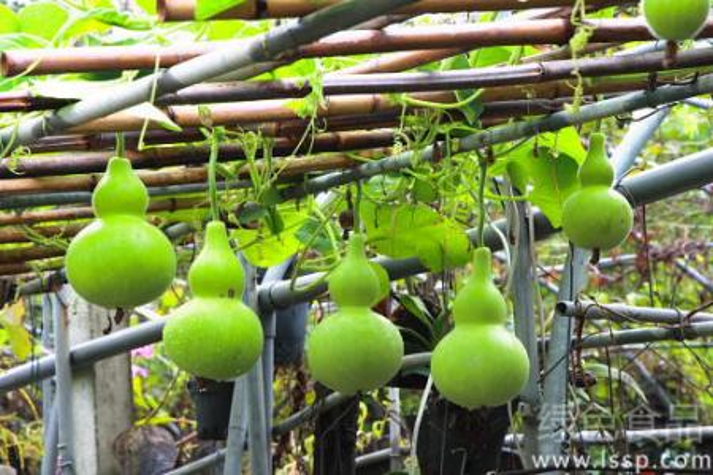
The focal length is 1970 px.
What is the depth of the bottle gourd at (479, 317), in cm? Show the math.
Opposite edges: (473, 251), (523, 390)
Actual size ≈ 18.0 cm
Size in the image = √((523 - 473)² + (390 - 251)²) = 148 px
Depth = focal length · actual size / size in the image = 1970 · 18.0 / 148 = 239.6 cm
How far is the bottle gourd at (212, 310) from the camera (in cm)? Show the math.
Opposite edges: (224, 223), (168, 356)
Actual size ≈ 16.7 cm
Size in the image = √((224 - 168)² + (356 - 223)²) = 144 px
Depth = focal length · actual size / size in the image = 1970 · 16.7 / 144 = 228.5 cm
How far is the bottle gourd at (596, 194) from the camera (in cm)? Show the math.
Opposite edges: (590, 136), (628, 235)
Actual size ≈ 13.2 cm
Size in the image = √((628 - 590)² + (235 - 136)²) = 106 px
Depth = focal length · actual size / size in the image = 1970 · 13.2 / 106 = 245.3 cm
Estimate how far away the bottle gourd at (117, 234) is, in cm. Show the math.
Opposite edges: (120, 156), (120, 308)
Actual size ≈ 17.4 cm
Size in the image = 308 - 156 = 152 px
Depth = focal length · actual size / size in the image = 1970 · 17.4 / 152 = 225.5 cm
